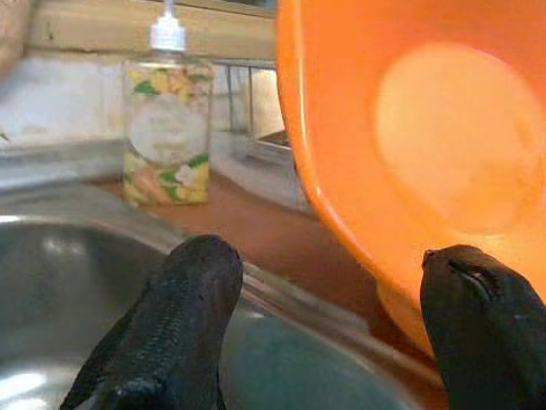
### Which of these two is further from the camera: the spot at column 211, row 182, the spot at column 443, row 93?
1) the spot at column 443, row 93
2) the spot at column 211, row 182
2

### Please report the distance between the lens and the spot at column 258, row 145.
1) 105.0 centimeters
2) 25.1 centimeters
3) 51.3 centimeters
3

### depth of the spot at column 186, row 134
1) 64.5 centimeters
2) 40.1 centimeters
2

### Judging from the image, how far is the spot at column 154, row 190 from the spot at column 258, row 145?
1) 14.7 centimeters
2) 22.3 centimeters
1

### How far away from the viewer does the spot at column 192, row 7 sit?
1) 56.7 centimeters
2) 31.7 centimeters
1

### The spot at column 154, row 190 is less than 20 centimeters from camera, true?
1) Yes
2) No
2

### What's the range from the camera to the spot at column 196, row 249?
1) 9.2 centimeters
2) 5.7 centimeters
1

### Can you estimate how far the spot at column 443, row 93 is from the spot at column 186, row 134?
1) 24.6 centimeters
2) 13.0 centimeters
3) 88.0 centimeters
4) 46.5 centimeters
1

